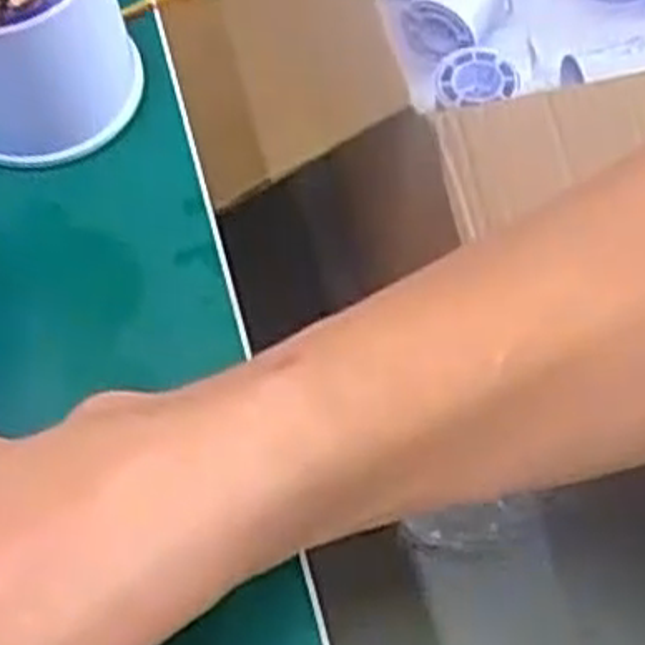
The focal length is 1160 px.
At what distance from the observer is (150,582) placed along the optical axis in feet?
0.655

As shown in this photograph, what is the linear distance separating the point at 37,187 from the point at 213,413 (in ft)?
0.413

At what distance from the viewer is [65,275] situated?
0.998 feet

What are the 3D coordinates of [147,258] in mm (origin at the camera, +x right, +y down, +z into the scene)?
(-45, -17, 303)

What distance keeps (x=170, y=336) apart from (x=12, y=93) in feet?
0.252

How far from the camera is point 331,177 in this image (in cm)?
69.5

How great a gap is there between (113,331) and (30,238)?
3.6 cm

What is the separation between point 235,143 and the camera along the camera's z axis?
75.1cm

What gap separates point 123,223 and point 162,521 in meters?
0.124

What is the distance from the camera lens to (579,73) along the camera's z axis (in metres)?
0.715

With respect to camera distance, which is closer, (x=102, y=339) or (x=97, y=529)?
(x=97, y=529)

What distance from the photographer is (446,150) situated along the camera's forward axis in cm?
67.2

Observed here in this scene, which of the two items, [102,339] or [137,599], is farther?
[102,339]

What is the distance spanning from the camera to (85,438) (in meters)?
0.221

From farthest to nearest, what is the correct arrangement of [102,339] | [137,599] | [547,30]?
[547,30] > [102,339] > [137,599]

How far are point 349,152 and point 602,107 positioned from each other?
0.153 metres

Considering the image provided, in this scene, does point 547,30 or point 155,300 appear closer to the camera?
point 155,300

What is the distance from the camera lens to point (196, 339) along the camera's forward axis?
0.297 meters

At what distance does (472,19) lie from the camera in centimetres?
77.5

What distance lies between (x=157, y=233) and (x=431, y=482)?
0.110 m

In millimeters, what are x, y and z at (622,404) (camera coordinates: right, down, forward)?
(65, 18, 251)

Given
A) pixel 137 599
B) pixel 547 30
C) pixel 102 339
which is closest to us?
pixel 137 599

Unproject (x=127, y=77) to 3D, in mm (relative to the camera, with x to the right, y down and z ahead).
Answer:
(-53, -67, 318)
